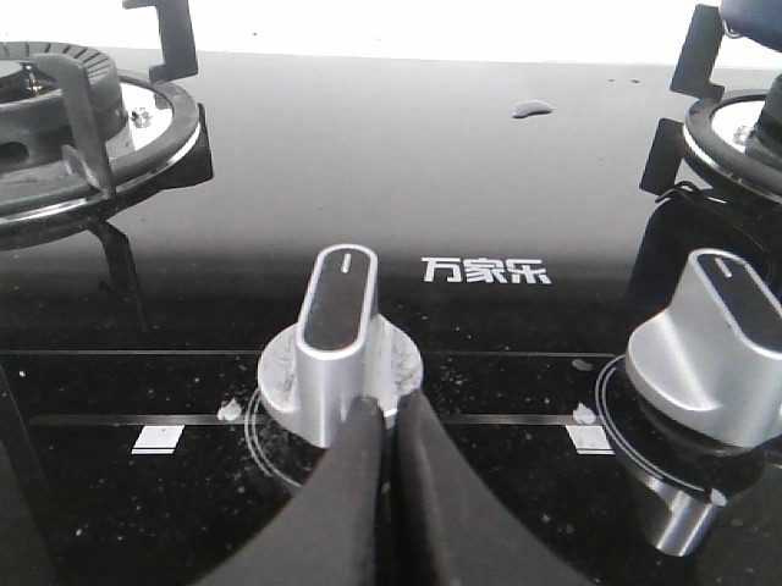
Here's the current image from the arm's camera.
How much more must the gripper move forward for its fingers to be level with the silver knob at pixel <337, 348>? [centimeters]
about 1.8 cm
From the wrist camera, does the silver knob at pixel <337, 348> show up left or right of the gripper?
left
Vertically, in the gripper's view, how far is the silver knob at pixel <337, 348> from the jaws' center line? [centimeters]
up 1.0 cm
